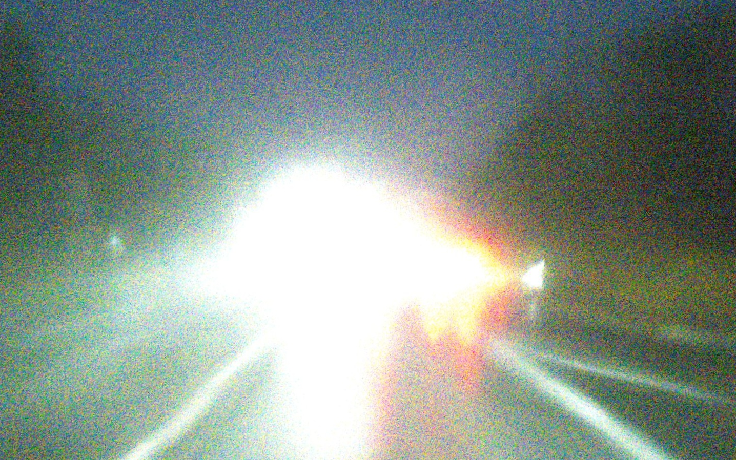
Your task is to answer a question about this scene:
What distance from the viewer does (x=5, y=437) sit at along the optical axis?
20.2 ft

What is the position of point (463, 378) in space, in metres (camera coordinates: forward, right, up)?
(9.10, 1.05, -1.56)

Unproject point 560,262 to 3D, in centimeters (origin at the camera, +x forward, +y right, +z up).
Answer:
(3256, 764, -122)

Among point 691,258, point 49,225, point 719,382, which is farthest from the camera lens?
point 49,225

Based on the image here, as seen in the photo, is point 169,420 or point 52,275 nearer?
point 169,420

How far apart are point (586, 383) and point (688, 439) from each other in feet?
8.25

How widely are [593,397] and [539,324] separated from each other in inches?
970

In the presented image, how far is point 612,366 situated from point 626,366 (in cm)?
25

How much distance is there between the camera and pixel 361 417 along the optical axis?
7114 millimetres

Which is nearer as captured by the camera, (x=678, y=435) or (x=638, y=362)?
(x=678, y=435)

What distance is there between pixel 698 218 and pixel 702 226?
10.7ft

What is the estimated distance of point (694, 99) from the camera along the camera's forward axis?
1379 inches

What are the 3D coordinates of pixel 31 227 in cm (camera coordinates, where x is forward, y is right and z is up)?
(4888, -1954, 11)

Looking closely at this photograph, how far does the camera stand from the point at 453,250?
34961 millimetres

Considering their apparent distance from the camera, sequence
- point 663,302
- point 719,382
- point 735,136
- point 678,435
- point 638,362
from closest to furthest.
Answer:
point 678,435 < point 719,382 < point 638,362 < point 735,136 < point 663,302

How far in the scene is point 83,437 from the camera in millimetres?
6242

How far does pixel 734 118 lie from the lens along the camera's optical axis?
23.0 m

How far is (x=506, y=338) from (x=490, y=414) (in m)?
6.30

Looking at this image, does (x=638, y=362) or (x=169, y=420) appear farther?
(x=638, y=362)

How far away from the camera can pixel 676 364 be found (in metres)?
10.3

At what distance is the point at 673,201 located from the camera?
33.2 meters

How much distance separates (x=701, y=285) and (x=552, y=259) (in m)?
8.38

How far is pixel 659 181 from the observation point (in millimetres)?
33505
